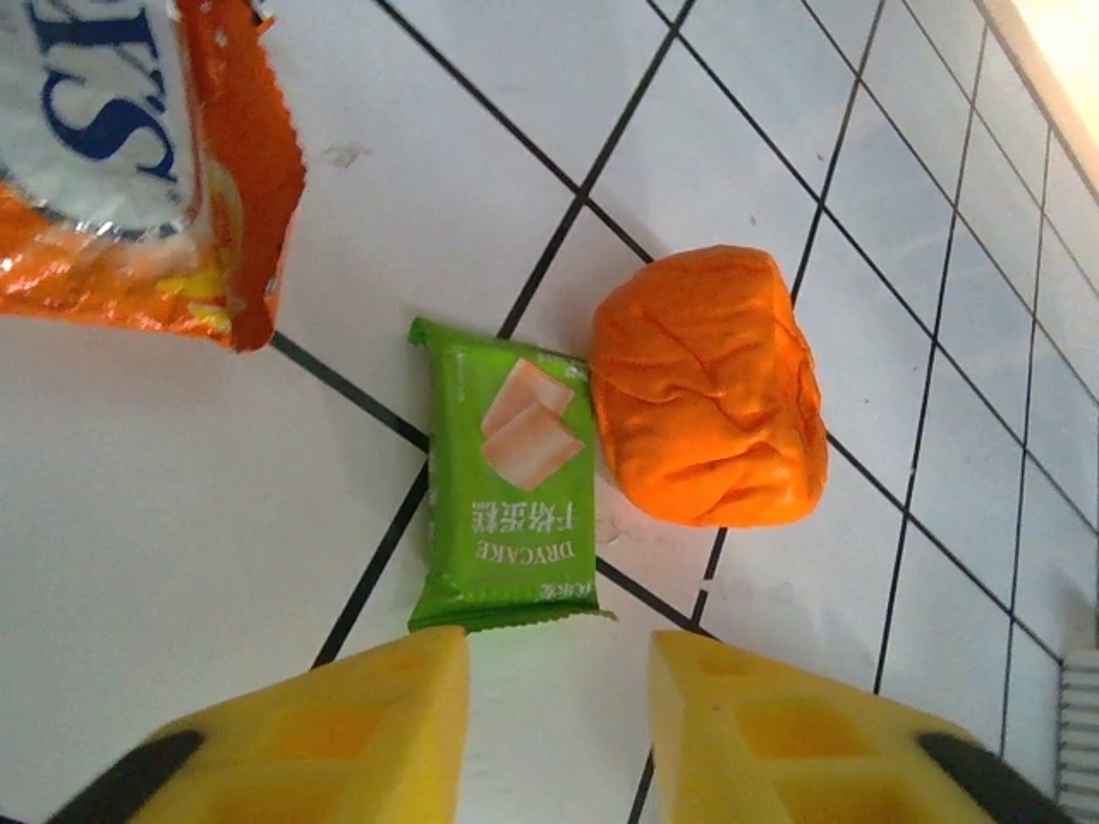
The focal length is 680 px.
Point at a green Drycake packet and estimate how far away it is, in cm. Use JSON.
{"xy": [507, 498], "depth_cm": 16.3}
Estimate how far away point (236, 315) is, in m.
0.123
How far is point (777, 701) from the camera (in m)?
0.071
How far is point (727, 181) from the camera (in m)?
0.263
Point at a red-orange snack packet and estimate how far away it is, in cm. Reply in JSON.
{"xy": [138, 155], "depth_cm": 11.0}
